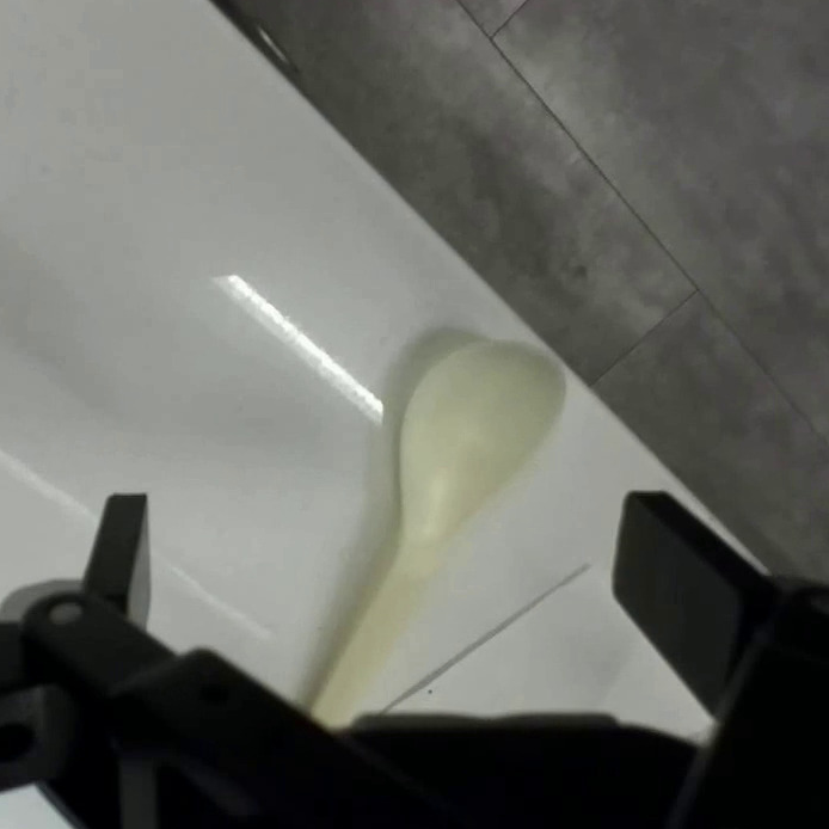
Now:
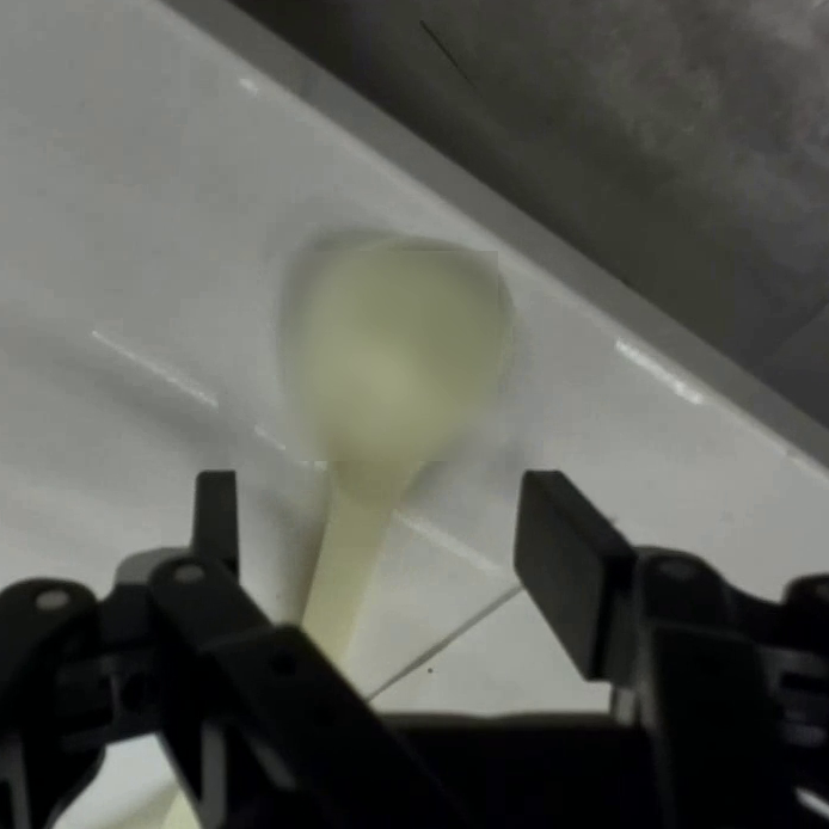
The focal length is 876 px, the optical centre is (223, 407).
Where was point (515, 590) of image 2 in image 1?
[522, 612]
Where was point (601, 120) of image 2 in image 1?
hidden
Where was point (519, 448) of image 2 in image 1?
[550, 494]
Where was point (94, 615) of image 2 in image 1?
on the gripper
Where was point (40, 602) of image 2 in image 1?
on the gripper
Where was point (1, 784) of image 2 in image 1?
on the gripper
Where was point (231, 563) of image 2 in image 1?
on the gripper
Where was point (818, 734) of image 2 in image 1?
on the gripper
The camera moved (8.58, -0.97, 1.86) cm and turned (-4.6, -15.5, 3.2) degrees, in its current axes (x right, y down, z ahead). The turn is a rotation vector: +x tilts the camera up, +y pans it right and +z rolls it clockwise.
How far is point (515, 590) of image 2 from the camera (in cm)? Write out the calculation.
In image 1: (522, 612)
Lens distortion: small
Corrected for the turn = (522, 612) rotated by (4.6, 15.5, -3.2) degrees = (825, 537)
Parallax in x = 825 - 515 = 310 px
Pixels from centre = 825 - 223 = 602 px
Depth = (focal length * move right - pixels from centre * move ahead) / parallax = (876 * 8.58 - 602 * 1.86) / 310 = (7516.08 - 1119.72) / 310 = 6396.36 / 310 = 20.6 cm
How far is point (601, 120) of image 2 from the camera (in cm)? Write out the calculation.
In image 1: hidden, so can't triangulate
Depth ≈ 98.6 cm
